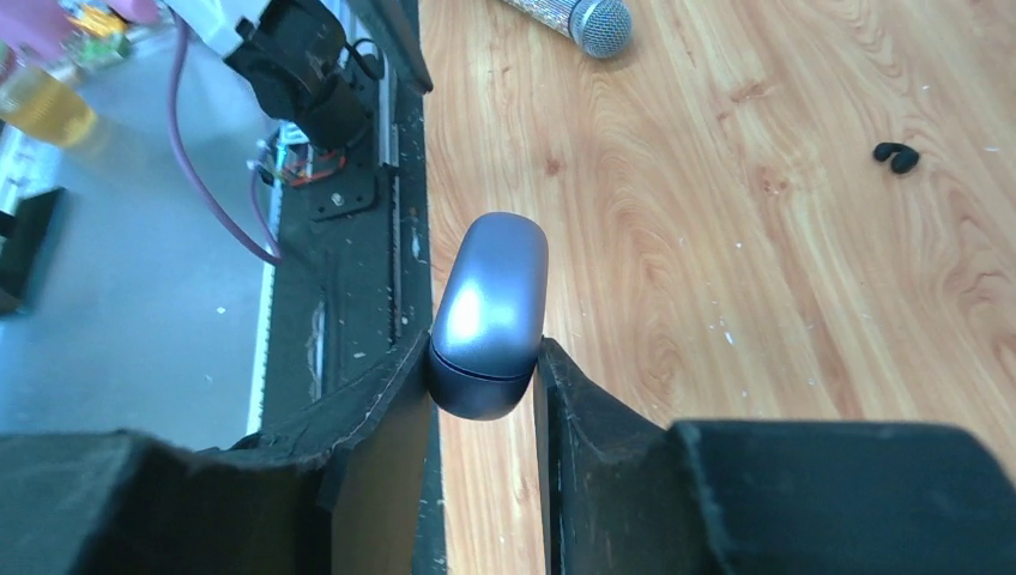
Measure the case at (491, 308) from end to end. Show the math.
Real span ~ 5.6 cm
Endpoints: (469, 418), (512, 213)
Span in pixels = sqrt((512 - 469)**2 + (418 - 213)**2) = 209 px
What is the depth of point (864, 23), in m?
0.411
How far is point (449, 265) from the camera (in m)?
0.430
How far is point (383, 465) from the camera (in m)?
0.090
